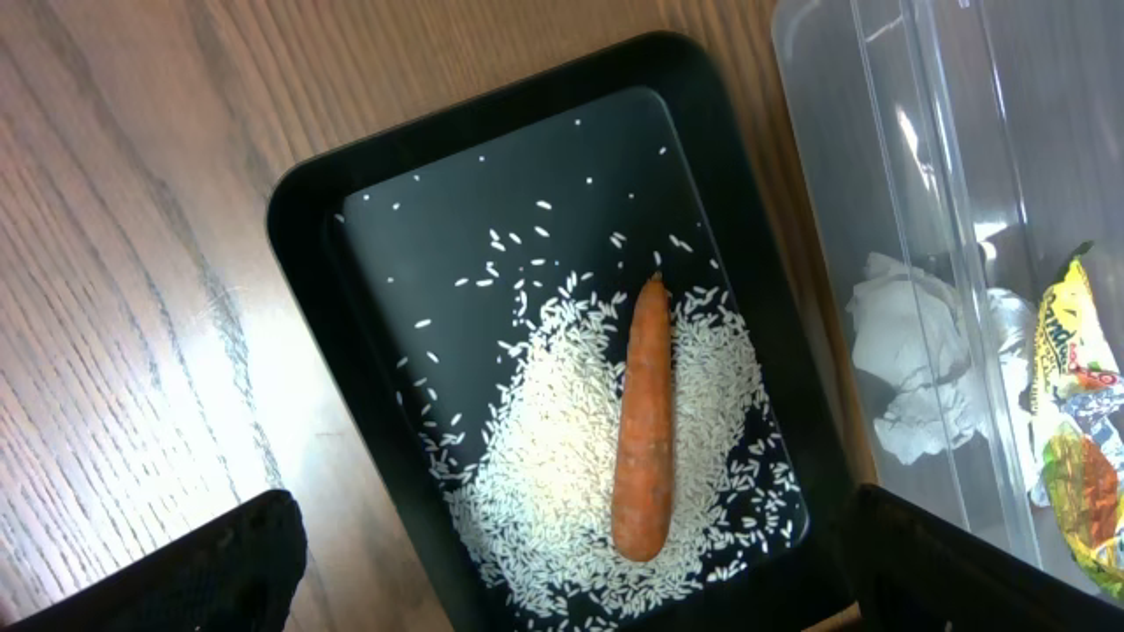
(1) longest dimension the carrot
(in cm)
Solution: 12.8
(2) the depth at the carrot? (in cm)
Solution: 25.6
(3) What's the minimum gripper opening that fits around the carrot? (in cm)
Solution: 2.2
